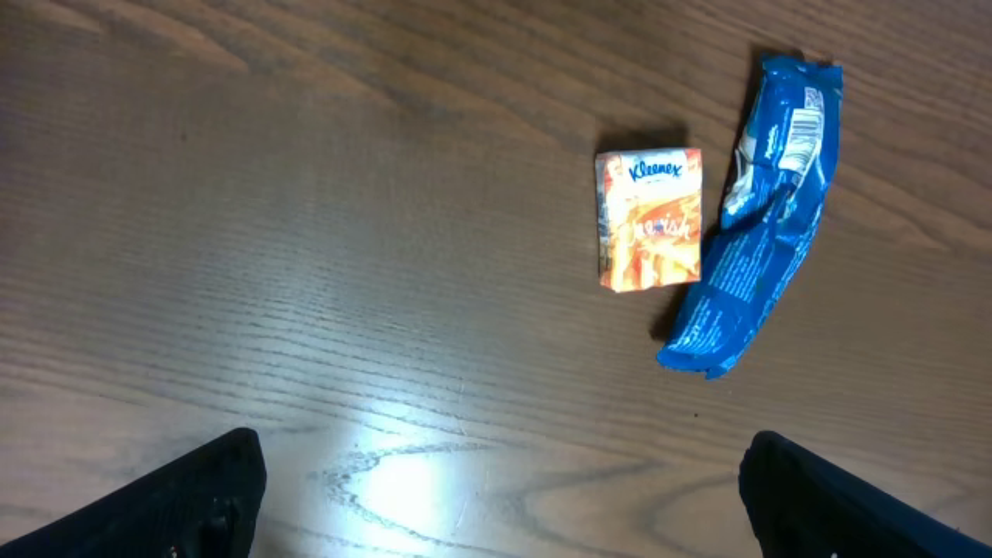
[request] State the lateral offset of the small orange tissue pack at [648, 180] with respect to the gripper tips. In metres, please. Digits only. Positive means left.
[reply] -0.078
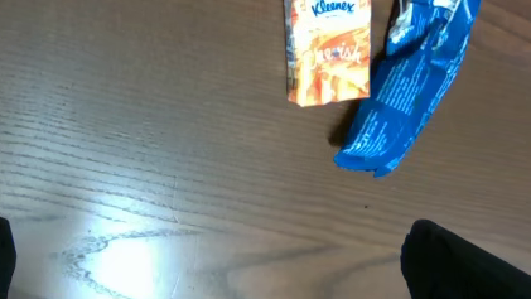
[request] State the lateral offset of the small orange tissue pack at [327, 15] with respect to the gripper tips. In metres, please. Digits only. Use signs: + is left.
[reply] -0.078
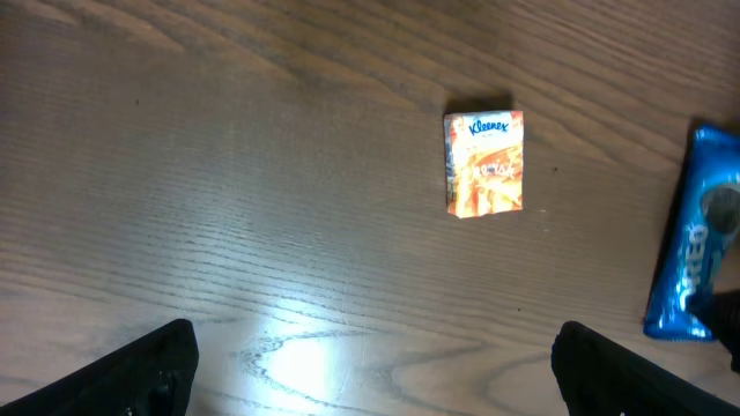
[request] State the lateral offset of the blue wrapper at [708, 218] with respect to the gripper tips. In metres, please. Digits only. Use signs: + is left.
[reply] -0.298
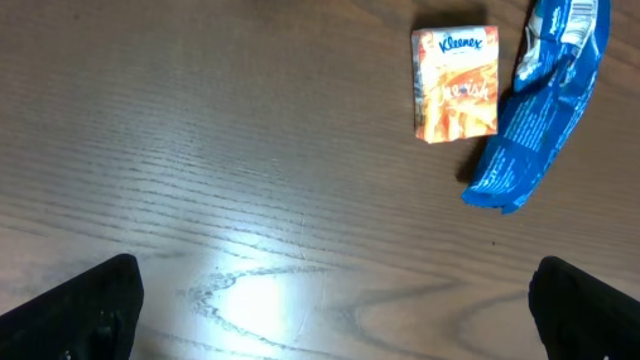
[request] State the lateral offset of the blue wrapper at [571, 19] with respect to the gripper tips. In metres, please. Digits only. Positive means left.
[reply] -0.159
